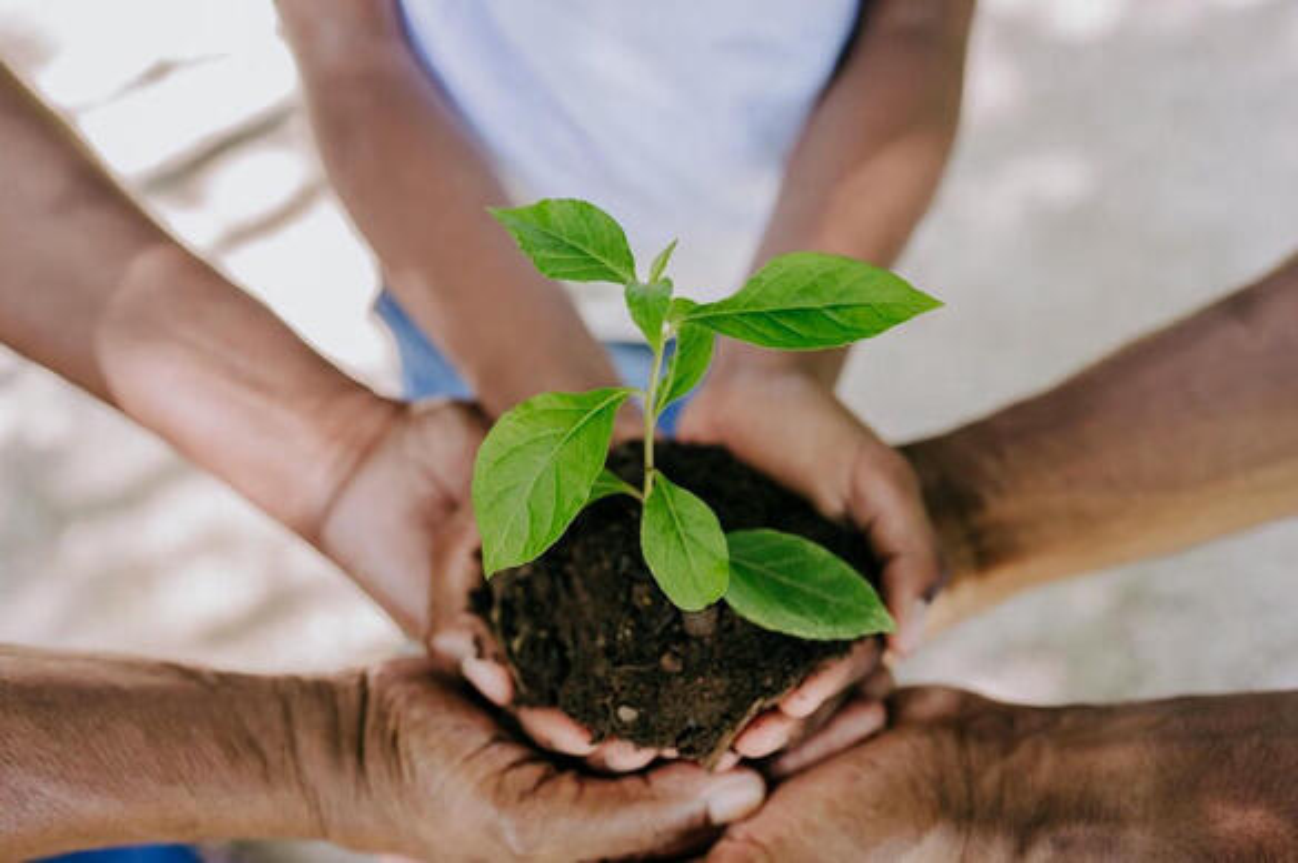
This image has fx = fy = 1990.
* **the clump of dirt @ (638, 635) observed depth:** 0.65 meters
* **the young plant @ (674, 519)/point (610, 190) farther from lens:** point (610, 190)
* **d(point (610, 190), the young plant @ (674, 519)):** 0.26 meters
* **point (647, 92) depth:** 0.78 meters
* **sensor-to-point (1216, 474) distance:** 0.78 meters
